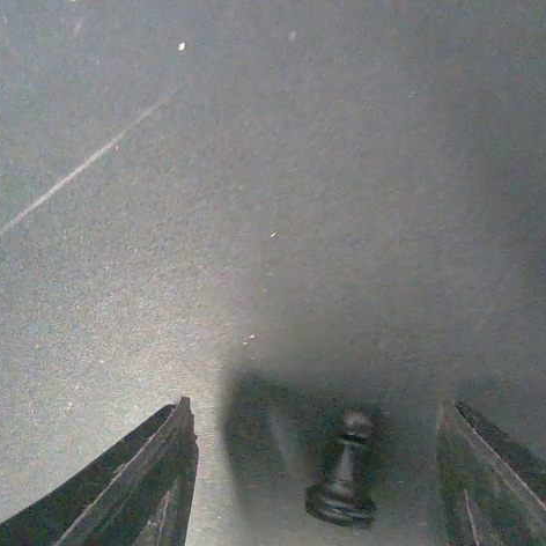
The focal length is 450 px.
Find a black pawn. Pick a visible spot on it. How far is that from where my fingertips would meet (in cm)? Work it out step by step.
Where the fingertips would meet: pixel (315, 427), depth ≈ 9.6 cm
Black pawn: pixel (338, 500), depth ≈ 10.3 cm
Forward = object depth - fingertip depth = 10.3 - 9.6 = 0.7 cm
Right of the fingertips ≈ 0.6 cm
Down from the fingertips ≈ 2.0 cm
Distance = sqrt(forward^2 + right^2 + down^2) = sqrt(0.7^2 + 0.6^2 + 2.0^2) = 2.2 cm
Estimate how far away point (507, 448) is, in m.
0.069
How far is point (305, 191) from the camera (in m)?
0.113
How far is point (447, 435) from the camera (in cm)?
8.8
